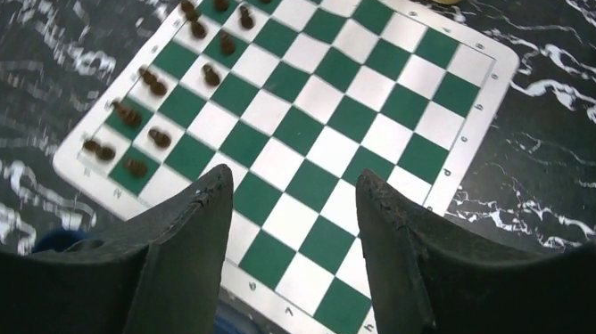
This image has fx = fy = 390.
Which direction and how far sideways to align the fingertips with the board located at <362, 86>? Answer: Should be 6.4 centimetres right.
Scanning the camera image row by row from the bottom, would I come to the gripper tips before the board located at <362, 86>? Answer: Yes.
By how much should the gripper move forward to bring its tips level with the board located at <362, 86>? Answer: 19.0 centimetres along the approach axis.
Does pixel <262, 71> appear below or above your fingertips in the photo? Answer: In the photo, pixel <262, 71> is above the fingertips.
